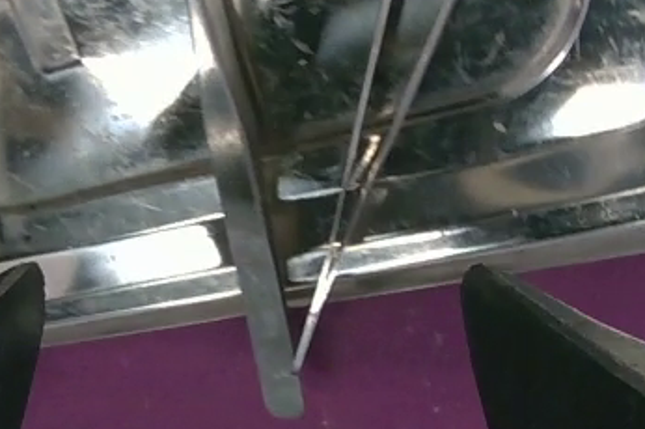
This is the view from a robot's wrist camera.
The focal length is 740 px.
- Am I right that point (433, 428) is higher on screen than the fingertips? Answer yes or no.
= no
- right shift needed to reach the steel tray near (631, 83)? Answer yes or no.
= yes
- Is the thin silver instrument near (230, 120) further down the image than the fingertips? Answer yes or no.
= no
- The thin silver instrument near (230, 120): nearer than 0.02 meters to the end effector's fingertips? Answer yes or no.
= no
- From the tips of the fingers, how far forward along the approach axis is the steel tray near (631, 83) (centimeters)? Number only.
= 3.0
